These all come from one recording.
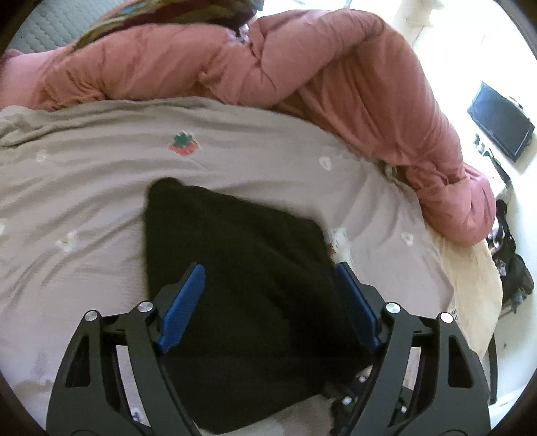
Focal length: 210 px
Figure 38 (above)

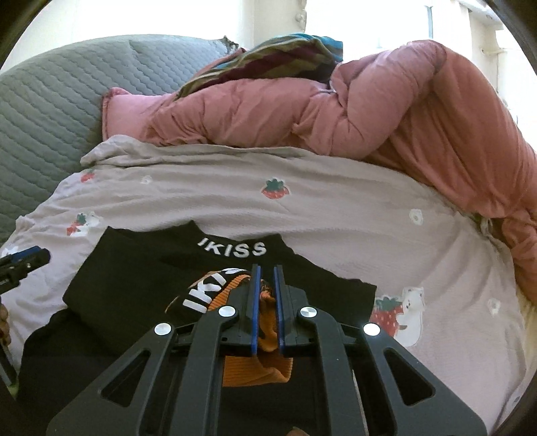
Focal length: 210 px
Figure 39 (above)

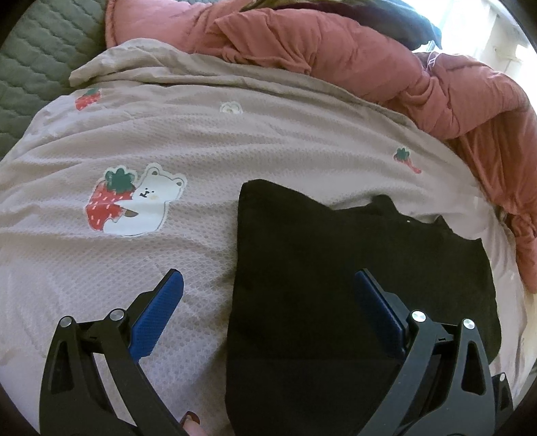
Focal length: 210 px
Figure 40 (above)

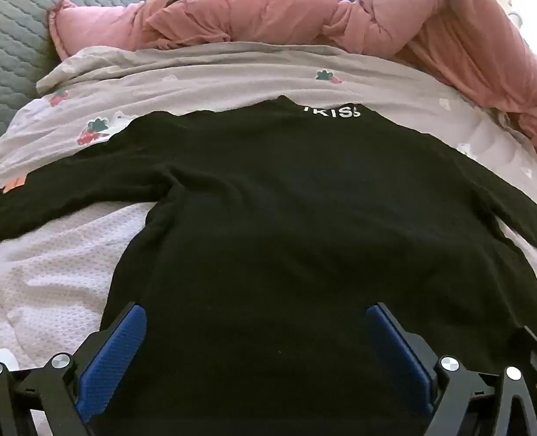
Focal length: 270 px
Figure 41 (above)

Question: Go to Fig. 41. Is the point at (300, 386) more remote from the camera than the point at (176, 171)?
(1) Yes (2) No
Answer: (2) No

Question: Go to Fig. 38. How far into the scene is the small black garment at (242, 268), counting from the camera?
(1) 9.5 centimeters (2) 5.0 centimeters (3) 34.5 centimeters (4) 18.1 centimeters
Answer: (4) 18.1 centimeters

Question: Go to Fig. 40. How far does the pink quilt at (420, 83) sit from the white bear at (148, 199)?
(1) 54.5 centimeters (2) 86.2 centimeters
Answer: (1) 54.5 centimeters

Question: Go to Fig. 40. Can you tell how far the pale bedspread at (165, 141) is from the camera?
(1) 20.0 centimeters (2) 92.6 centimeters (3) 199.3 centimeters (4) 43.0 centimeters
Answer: (1) 20.0 centimeters

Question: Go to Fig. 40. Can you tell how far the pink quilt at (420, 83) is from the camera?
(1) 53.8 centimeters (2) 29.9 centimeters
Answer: (2) 29.9 centimeters

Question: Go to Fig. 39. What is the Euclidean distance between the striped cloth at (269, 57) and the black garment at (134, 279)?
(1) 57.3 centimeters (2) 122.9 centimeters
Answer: (1) 57.3 centimeters

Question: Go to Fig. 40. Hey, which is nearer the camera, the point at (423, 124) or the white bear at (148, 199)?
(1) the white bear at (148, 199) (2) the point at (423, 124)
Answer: (1) the white bear at (148, 199)

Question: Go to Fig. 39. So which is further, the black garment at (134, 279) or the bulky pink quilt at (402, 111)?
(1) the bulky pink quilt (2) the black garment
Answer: (1) the bulky pink quilt

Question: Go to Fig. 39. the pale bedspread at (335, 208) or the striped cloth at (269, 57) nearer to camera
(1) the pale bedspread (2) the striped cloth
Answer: (1) the pale bedspread

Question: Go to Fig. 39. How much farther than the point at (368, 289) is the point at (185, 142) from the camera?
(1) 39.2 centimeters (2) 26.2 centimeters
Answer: (2) 26.2 centimeters

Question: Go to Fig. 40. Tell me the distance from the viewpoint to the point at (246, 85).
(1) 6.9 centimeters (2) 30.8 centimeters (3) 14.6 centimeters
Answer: (2) 30.8 centimeters

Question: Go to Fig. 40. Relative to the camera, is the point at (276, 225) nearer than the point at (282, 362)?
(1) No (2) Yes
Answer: (1) No

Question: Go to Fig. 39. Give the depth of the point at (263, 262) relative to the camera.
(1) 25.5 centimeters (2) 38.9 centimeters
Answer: (1) 25.5 centimeters

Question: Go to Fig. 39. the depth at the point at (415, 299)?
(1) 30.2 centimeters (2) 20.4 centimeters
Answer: (2) 20.4 centimeters

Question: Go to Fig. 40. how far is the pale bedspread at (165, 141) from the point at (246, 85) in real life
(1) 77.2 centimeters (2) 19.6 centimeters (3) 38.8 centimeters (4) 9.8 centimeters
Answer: (2) 19.6 centimeters

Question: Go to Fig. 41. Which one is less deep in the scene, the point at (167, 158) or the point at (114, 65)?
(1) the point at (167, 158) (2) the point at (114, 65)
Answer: (1) the point at (167, 158)

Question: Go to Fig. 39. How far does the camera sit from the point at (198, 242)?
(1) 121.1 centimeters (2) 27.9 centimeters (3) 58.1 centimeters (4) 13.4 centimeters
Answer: (2) 27.9 centimeters

